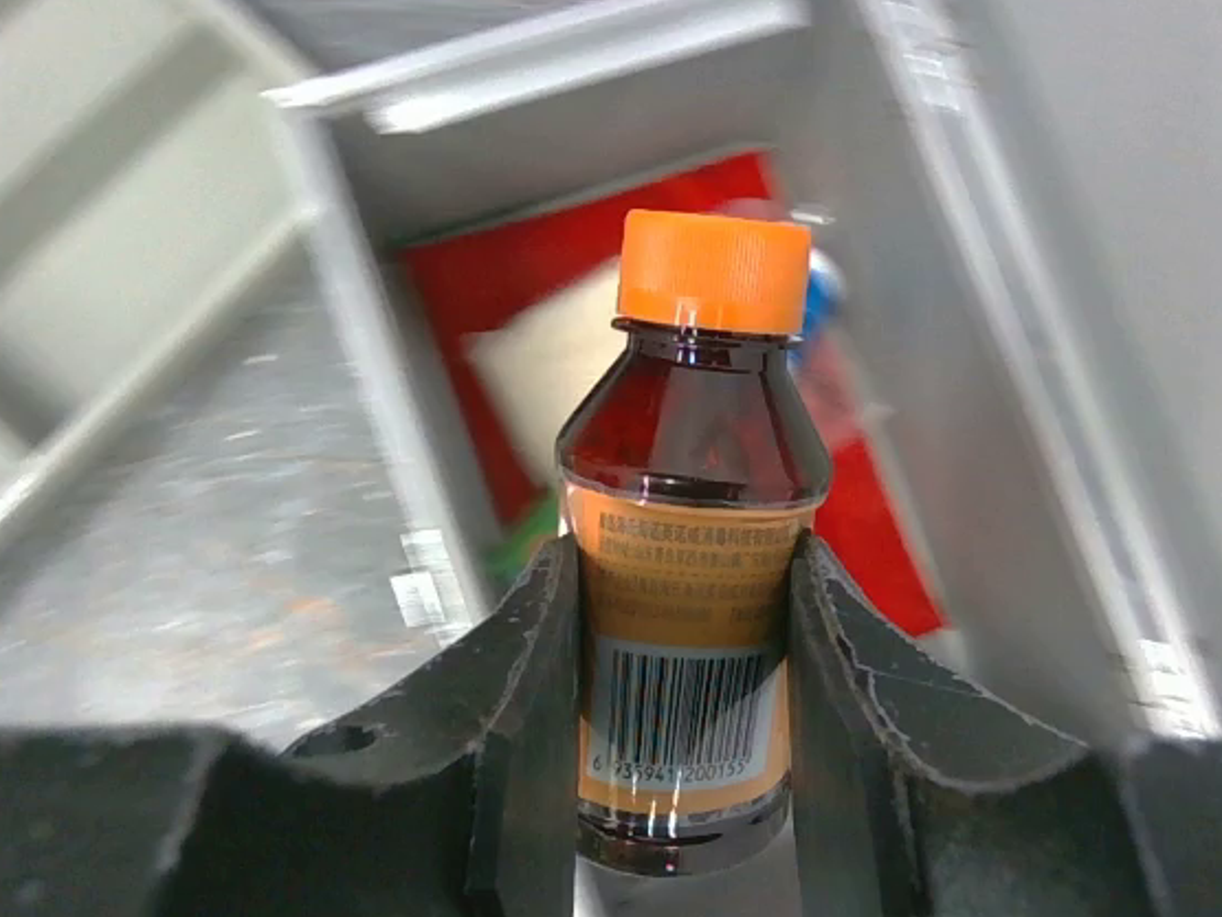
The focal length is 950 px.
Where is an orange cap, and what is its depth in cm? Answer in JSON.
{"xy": [715, 269], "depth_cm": 13.2}
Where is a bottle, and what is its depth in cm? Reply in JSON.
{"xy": [695, 467], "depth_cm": 12.8}
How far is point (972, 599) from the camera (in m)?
0.33
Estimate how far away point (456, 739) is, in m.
0.07
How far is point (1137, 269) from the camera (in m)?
0.26
